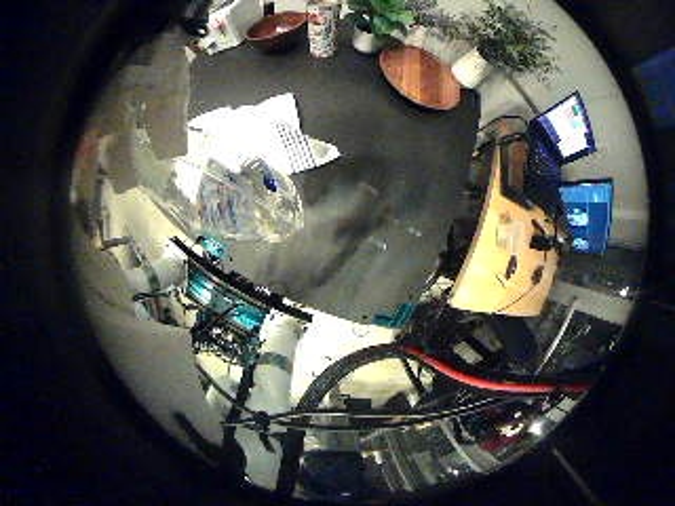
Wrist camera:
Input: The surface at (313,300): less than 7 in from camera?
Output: No
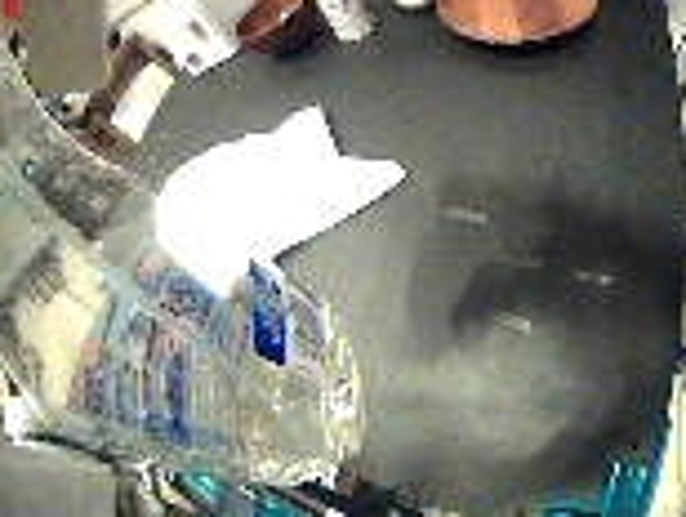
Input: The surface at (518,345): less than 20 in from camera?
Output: Yes
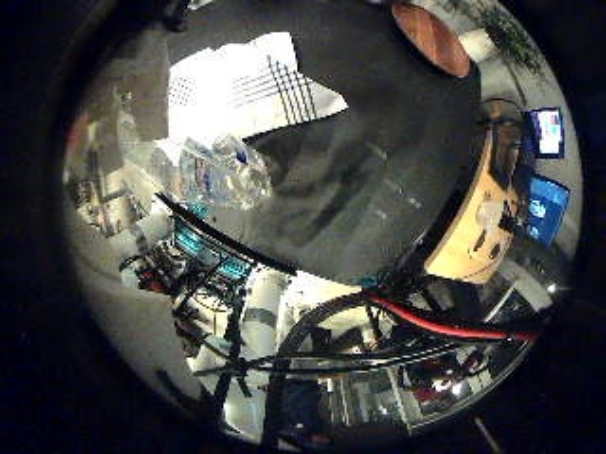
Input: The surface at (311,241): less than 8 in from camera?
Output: No
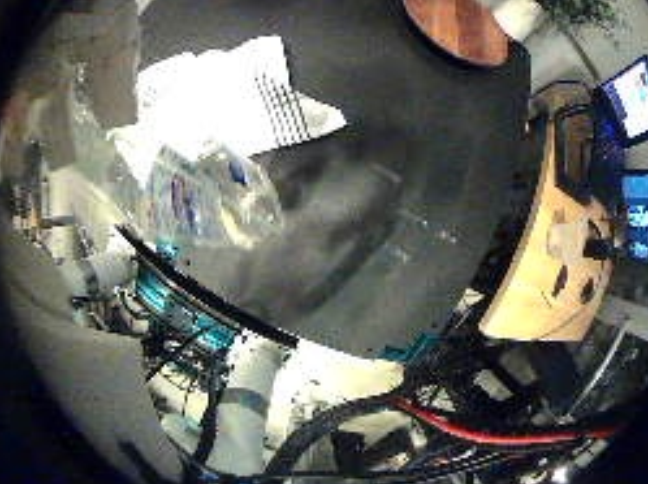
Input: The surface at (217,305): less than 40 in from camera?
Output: Yes
